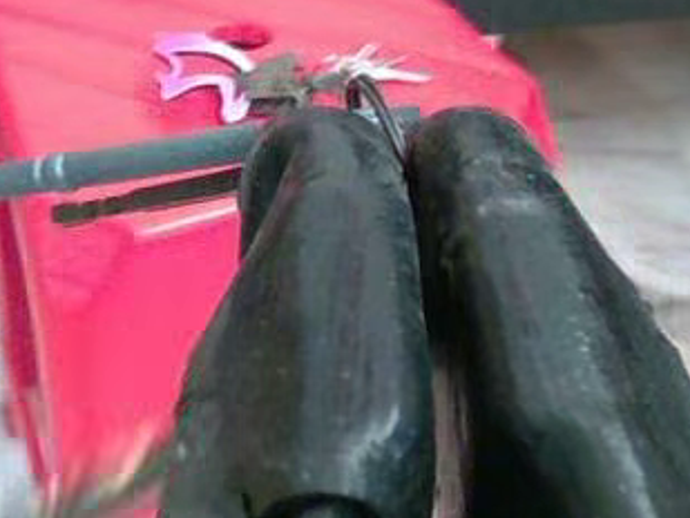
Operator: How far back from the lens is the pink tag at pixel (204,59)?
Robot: 43.2 cm
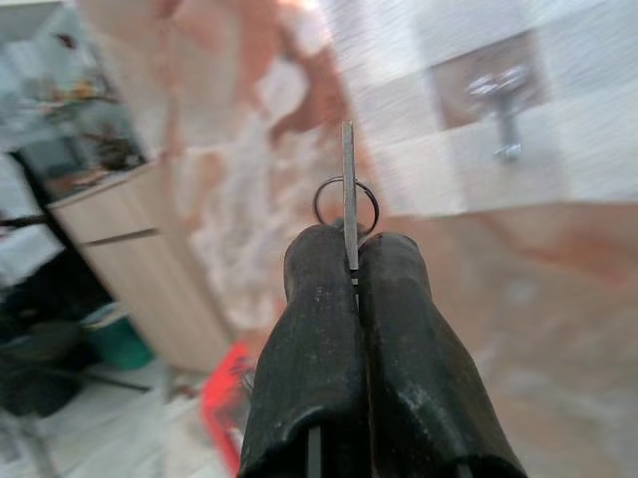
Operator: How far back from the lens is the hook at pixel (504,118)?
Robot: 14.4 cm
